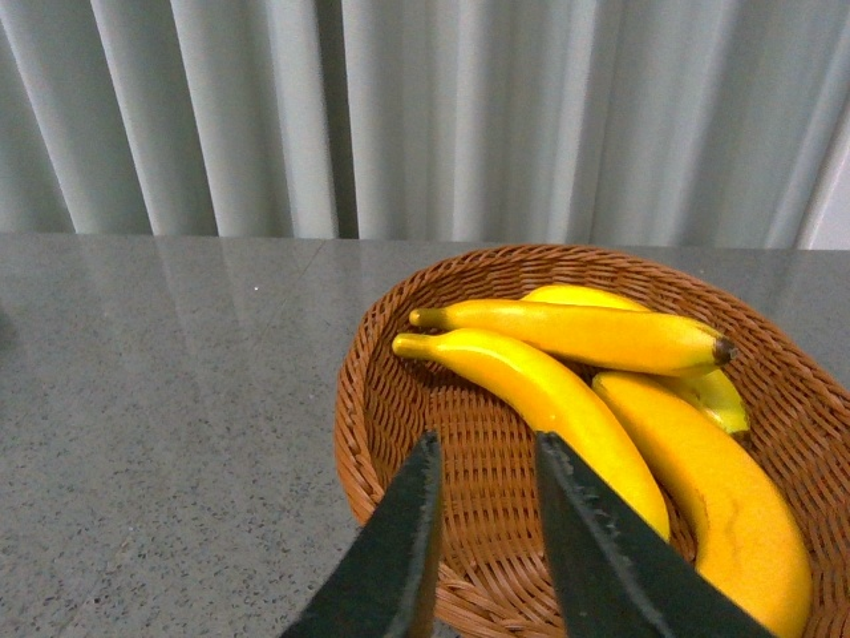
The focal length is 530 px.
Input: What would you say the width of the thick banana at (606, 338) is in cm?
Output: 3.2cm
Input: Actual length of the thick banana at (606, 338), please. Measure in cm.
Output: 19.0cm
Input: What depth would a depth sensor at the camera report for the thick banana at (606, 338) in cm?
Output: 30.5cm
